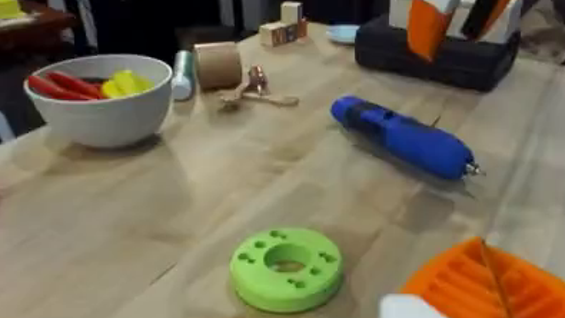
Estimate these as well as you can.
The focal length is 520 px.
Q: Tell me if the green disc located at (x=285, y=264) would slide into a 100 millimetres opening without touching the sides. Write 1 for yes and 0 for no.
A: 1
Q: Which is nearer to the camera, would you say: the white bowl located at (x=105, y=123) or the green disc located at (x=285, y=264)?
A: green disc
